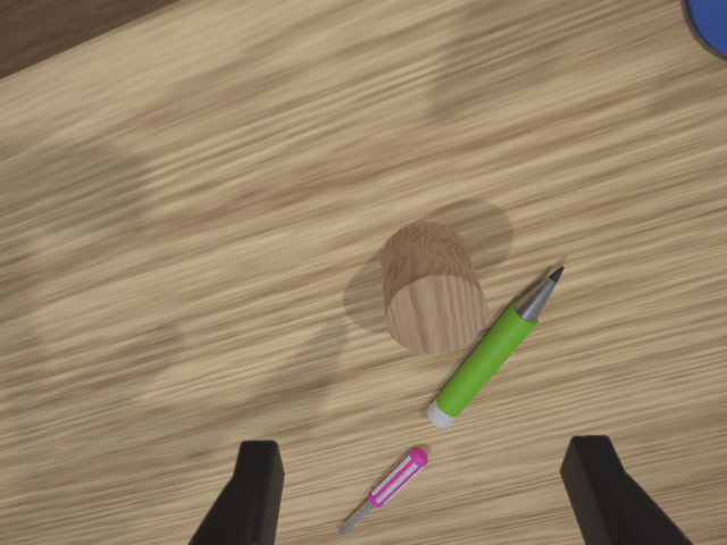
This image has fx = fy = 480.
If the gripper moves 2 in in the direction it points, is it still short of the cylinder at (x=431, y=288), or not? yes
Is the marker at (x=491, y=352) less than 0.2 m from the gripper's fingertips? yes
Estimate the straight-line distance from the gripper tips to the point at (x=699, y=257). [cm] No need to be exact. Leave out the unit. 23
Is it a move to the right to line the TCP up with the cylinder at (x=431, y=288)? yes
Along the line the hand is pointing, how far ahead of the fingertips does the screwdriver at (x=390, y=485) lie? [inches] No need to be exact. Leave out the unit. 5
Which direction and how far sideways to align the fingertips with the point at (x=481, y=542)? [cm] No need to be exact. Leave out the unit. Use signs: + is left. -9
